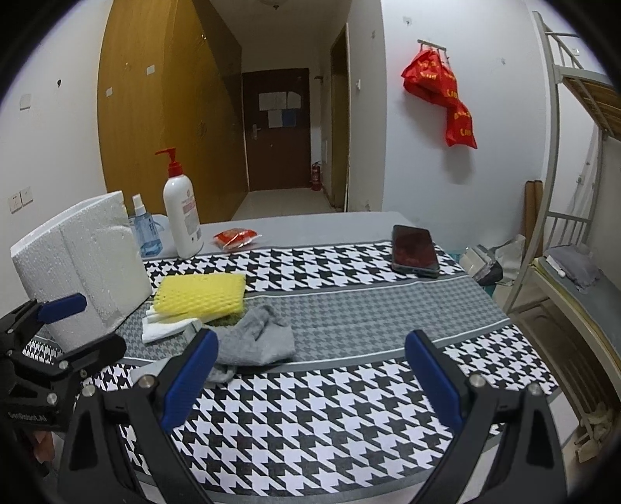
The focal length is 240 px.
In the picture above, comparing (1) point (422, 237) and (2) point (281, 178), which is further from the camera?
(2) point (281, 178)

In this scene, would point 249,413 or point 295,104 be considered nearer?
point 249,413

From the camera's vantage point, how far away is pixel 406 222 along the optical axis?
0.50 meters

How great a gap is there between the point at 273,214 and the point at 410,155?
6.079 ft

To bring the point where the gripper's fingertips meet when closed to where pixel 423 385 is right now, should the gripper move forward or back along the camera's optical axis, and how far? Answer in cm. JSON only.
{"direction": "back", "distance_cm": 4.5}

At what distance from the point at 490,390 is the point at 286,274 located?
0.984 feet

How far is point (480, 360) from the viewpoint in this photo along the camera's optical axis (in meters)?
0.19

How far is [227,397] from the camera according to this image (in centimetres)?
17.5

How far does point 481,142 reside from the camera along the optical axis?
109.3 centimetres

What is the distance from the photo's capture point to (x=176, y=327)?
231 millimetres

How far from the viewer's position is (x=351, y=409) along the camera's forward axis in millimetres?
167

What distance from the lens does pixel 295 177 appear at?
3.67 metres

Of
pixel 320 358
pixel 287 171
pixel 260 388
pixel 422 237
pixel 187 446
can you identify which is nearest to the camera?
pixel 187 446

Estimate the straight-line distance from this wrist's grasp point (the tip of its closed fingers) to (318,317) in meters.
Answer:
0.14

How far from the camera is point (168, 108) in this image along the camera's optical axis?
101.4 centimetres

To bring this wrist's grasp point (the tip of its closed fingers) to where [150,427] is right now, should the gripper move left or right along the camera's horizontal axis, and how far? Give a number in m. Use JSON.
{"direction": "left", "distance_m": 0.047}

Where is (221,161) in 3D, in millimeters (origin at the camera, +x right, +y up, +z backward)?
(-939, 1080, -2206)

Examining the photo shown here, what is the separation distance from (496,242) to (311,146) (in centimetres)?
295.6

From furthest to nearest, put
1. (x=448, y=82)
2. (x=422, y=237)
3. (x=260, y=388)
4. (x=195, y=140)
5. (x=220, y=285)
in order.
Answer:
1. (x=195, y=140)
2. (x=448, y=82)
3. (x=422, y=237)
4. (x=220, y=285)
5. (x=260, y=388)

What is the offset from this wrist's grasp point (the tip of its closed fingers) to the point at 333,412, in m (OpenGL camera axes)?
(0.017, -0.084, -0.036)

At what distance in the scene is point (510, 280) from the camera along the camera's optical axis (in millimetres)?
1337

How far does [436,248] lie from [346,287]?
21.0 cm

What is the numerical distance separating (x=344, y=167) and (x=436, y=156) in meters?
1.55

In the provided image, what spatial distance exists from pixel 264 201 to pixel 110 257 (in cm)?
314.5

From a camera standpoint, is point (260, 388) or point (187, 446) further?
point (260, 388)

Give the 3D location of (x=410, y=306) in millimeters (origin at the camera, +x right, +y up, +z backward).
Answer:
(122, -52, -271)

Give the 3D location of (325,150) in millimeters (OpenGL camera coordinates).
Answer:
(193, 1563, -3017)
